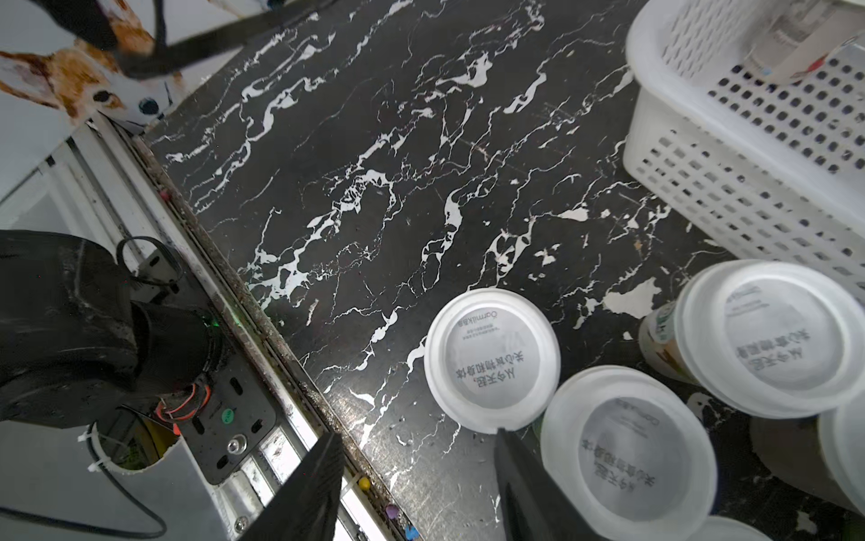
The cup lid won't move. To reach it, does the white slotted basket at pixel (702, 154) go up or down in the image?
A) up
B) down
B
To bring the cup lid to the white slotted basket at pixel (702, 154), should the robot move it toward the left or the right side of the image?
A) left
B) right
B
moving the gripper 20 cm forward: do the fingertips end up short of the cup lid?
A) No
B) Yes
A
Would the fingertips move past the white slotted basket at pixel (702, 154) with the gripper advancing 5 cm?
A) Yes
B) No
B
